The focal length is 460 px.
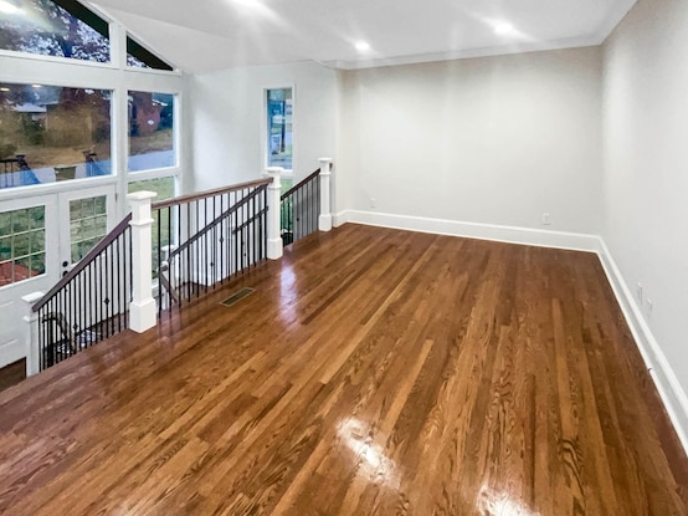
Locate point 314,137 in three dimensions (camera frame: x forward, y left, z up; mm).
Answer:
(6906, 439, 1806)

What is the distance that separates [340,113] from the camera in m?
6.68

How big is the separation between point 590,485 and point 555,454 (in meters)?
0.21

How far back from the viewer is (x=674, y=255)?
2.61 m

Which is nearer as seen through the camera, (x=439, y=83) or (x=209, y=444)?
(x=209, y=444)

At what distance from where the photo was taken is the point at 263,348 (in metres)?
3.17

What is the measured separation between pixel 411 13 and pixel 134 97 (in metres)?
5.48

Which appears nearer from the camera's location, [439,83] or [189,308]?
[189,308]

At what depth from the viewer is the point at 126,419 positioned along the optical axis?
2368mm

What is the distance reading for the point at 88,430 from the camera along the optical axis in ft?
7.44

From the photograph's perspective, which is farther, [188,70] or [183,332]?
[188,70]

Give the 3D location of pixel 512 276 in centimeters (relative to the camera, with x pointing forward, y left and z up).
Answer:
(475, -174, -19)

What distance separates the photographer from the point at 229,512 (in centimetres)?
178

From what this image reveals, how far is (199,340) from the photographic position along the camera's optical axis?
330cm

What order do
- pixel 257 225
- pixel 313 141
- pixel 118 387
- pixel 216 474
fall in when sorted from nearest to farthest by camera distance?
1. pixel 216 474
2. pixel 118 387
3. pixel 257 225
4. pixel 313 141

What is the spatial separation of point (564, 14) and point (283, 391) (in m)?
4.00

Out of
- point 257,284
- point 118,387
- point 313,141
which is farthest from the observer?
point 313,141

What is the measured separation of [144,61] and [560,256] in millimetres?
7107

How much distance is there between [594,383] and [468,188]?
3811 millimetres

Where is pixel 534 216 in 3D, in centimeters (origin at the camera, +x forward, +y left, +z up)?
(585, -242, 52)

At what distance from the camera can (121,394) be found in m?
2.60

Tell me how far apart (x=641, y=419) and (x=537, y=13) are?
3408 millimetres

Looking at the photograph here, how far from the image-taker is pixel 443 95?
6.09 m
